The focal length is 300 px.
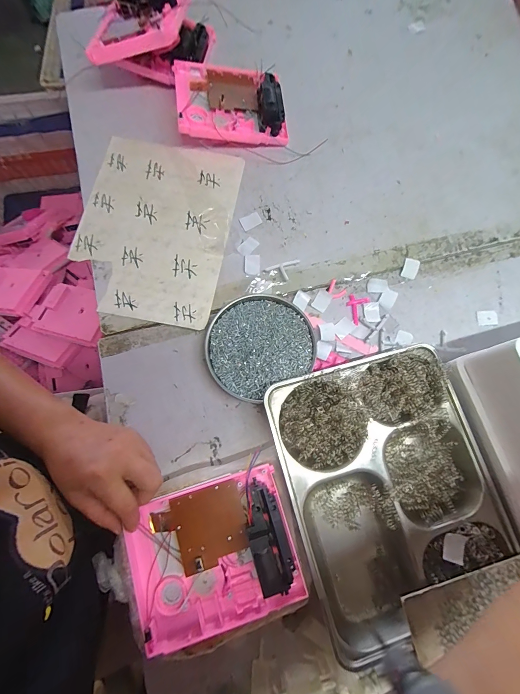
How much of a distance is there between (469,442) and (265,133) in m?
0.502

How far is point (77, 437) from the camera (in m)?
0.307

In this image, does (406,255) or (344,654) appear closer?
(344,654)

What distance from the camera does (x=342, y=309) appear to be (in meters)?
0.411

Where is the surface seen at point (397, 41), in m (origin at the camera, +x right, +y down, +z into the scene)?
(0.241, -0.534, 0.525)

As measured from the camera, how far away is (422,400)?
0.345m

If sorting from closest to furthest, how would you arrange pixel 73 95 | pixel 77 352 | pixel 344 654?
pixel 344 654
pixel 73 95
pixel 77 352

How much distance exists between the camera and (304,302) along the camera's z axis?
0.409 metres

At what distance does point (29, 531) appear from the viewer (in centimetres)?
23.7

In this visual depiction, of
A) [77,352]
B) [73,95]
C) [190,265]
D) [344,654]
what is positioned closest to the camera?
[344,654]

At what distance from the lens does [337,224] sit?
436 mm

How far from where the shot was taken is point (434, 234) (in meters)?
0.431

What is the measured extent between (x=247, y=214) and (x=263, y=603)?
0.470m

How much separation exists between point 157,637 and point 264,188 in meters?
0.552

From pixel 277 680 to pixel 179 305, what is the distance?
1.438 feet

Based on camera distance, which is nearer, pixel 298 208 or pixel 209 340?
pixel 209 340

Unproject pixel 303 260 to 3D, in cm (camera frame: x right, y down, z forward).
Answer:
(6.1, -12.0, 41.7)

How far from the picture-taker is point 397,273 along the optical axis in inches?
16.55

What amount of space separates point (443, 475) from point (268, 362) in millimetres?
244

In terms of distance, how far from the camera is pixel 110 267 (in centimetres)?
41.3

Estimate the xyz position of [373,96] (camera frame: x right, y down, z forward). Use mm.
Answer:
(188, -417, 499)

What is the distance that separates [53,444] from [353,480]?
32.7 cm

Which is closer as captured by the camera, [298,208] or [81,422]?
[81,422]
